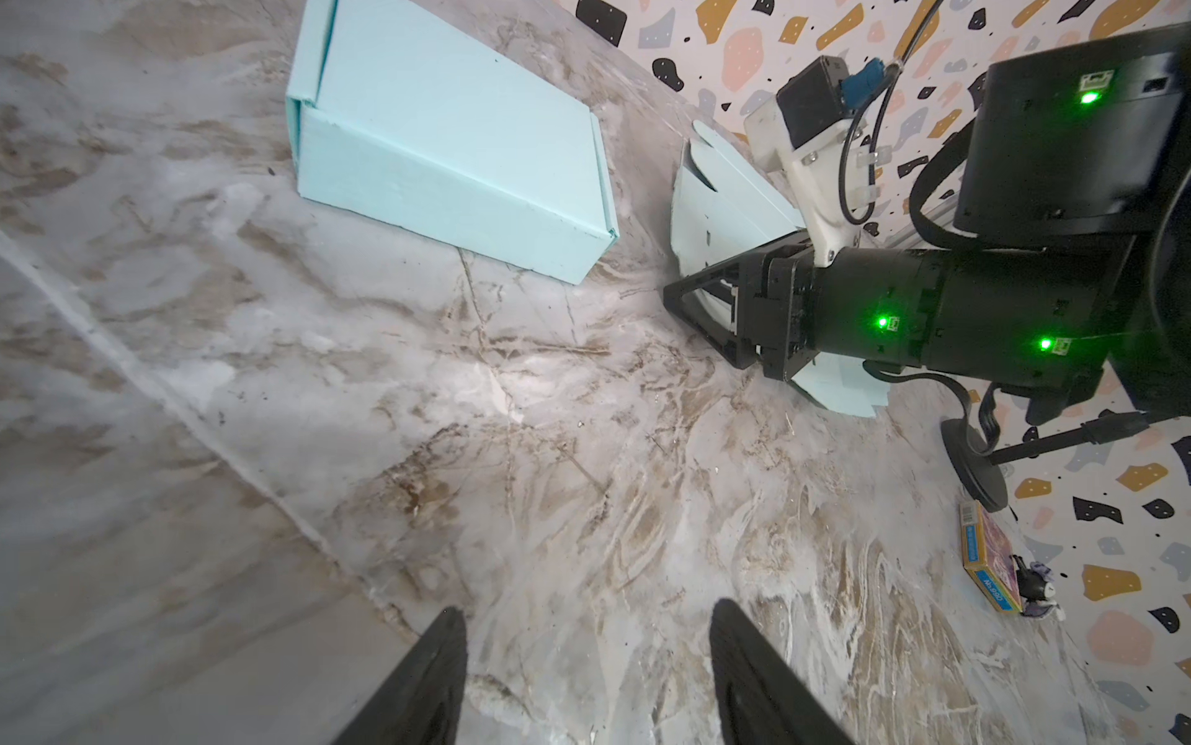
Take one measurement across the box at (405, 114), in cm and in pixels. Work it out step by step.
Physical size ≈ 15.9 cm
Edges: (290, 77), (610, 180)
Size in pixels = √((610 - 290)² + (180 - 77)²) = 336 px
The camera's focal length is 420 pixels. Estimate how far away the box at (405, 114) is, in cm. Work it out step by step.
Depth = focal length × physical size / size in pixels = 420 × 15.9 / 336 = 19.9 cm
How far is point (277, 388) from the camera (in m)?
0.15
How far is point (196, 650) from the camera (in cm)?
11.9
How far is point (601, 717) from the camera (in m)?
0.17
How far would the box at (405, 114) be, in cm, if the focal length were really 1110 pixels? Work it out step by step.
Depth = focal length × physical size / size in pixels = 1110 × 15.9 / 336 = 52.5 cm
